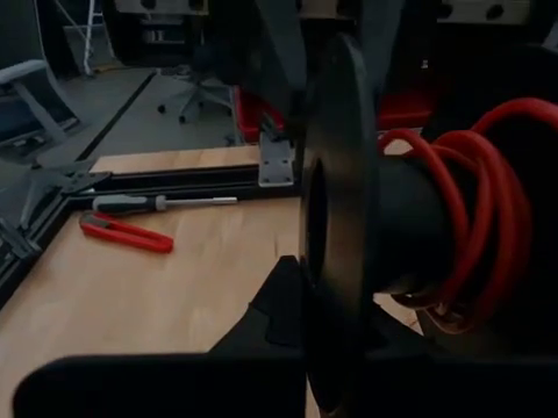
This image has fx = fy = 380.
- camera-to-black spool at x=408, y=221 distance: 3 inches.
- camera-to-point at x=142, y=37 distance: 7 inches.
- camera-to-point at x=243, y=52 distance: 6 inches.
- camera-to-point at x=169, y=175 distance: 23 inches.
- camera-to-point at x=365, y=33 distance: 4 inches.
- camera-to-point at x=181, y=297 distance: 16 inches.
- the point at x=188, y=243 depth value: 19 inches.
